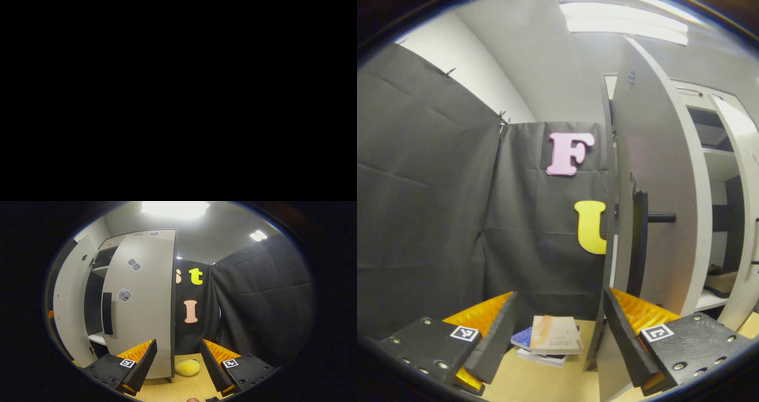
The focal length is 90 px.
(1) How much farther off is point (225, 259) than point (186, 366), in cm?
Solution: about 40.6 centimeters
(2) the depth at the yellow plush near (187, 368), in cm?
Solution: about 44.9 centimeters
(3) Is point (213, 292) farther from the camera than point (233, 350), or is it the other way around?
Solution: point (213, 292)
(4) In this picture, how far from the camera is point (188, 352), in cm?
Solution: about 96.5 centimeters
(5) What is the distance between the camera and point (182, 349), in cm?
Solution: about 95.9 centimeters
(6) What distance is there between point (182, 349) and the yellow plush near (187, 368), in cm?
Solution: about 53.2 centimeters
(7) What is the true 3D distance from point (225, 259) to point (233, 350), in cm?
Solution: about 118.1 centimeters
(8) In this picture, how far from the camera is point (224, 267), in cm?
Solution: about 89.1 centimeters
